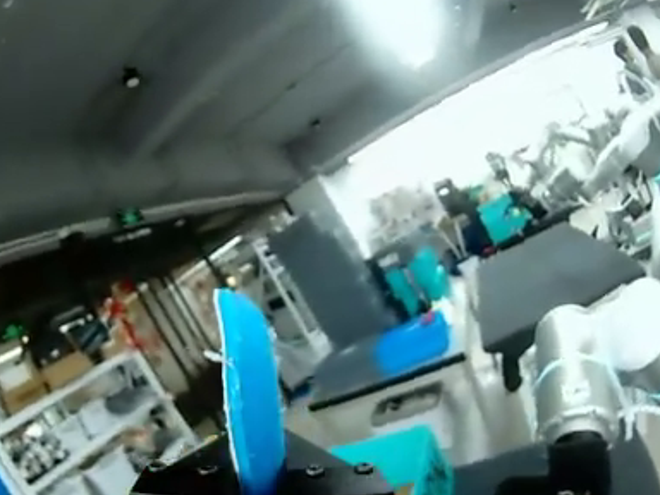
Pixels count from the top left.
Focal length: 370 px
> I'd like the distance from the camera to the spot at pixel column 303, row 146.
It's about 615.8 centimeters away.
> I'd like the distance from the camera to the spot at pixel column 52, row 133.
It's about 235.3 centimeters away.
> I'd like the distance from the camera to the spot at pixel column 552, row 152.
It's about 168.7 centimeters away.
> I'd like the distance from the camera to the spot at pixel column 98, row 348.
It's about 198.0 centimeters away.
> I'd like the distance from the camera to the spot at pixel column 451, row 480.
It's about 61.5 centimeters away.
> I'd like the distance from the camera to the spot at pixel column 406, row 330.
It's about 147.0 centimeters away.
